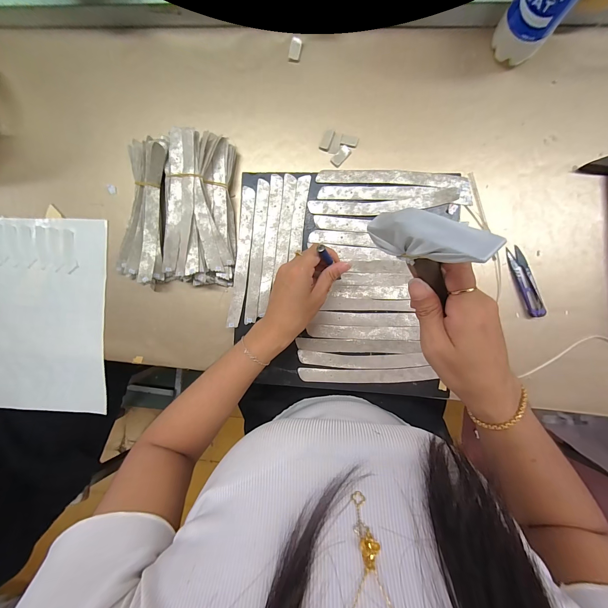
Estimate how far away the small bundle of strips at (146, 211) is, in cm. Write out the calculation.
Opposite edges: (148, 137), (141, 284)
Physical size ≈ 21.9 cm
Apparent size = √((148 − 141)² + (284 − 137)²) = 147 px
Focal length ≈ 280 px
Depth = focal length × physical size ÷ apparent size = 280 × 21.9 ÷ 147 = 41.7 cm
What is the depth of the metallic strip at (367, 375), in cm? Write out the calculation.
Opposite edges: (299, 376), (436, 374)
Physical size ≈ 19.0 cm
Apparent size = √((436 − 299)² + (376 − 374)²) = 137 px
Depth = focal length × physical size ÷ apparent size = 280 × 19.0 ÷ 137 = 38.8 cm
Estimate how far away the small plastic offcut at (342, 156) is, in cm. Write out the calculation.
Opposite edges: (348, 146), (333, 166)
Physical size ≈ 3.6 cm
Apparent size = √((348 − 333)² + (166 − 146)²) = 25 px
Depth = focal length × physical size ÷ apparent size = 280 × 3.6 ÷ 25 = 40.3 cm
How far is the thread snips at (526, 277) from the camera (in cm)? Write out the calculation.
Opposite edges: (514, 245), (541, 317)
Physical size ≈ 10.6 cm
Apparent size = √((541 − 514)² + (317 − 245)²) = 77 px
Depth = focal length × physical size ÷ apparent size = 280 × 10.6 ÷ 77 = 38.5 cm
